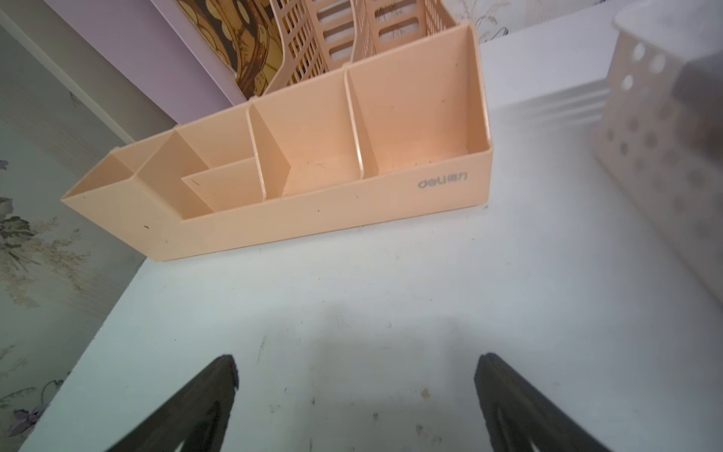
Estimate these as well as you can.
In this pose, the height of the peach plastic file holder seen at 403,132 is 9.1 centimeters.
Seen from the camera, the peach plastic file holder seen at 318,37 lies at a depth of 38.2 centimeters.
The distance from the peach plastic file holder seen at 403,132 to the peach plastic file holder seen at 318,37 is 27.5 centimeters.
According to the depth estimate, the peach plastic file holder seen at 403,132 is 20.9 centimeters from the camera.
